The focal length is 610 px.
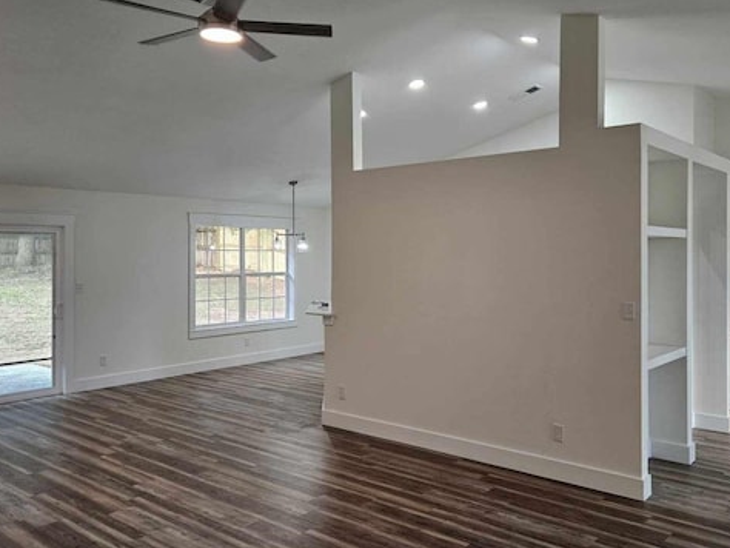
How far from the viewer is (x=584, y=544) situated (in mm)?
3344

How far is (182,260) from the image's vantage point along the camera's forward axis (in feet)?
28.3

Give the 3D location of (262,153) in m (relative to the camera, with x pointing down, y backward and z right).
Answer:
(-1.43, -7.31, -1.20)

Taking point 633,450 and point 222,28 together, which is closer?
point 222,28

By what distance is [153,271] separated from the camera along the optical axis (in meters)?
8.28

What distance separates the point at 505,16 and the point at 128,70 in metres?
2.94

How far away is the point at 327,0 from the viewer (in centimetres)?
420

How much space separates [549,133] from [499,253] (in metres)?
3.39

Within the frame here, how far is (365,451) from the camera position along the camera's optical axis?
5.08 metres

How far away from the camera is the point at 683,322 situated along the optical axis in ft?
15.1

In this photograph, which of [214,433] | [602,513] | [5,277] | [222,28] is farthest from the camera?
[5,277]

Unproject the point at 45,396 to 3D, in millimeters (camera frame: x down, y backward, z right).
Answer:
(1386, -7320, -3623)

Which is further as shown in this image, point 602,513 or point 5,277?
point 5,277

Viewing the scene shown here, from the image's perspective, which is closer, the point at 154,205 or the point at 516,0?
the point at 516,0

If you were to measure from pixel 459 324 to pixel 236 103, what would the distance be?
2955mm

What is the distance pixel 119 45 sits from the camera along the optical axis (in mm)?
4503

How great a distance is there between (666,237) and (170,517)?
4014 millimetres

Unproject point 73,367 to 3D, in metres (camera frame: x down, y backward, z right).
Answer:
(1.09, -7.53, -3.42)

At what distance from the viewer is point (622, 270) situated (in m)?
3.97

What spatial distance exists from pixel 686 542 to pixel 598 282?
164 cm

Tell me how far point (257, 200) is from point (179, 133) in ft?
10.2

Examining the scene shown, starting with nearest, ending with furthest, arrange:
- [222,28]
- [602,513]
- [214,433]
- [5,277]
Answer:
[222,28] → [602,513] → [214,433] → [5,277]

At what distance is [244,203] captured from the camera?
927cm
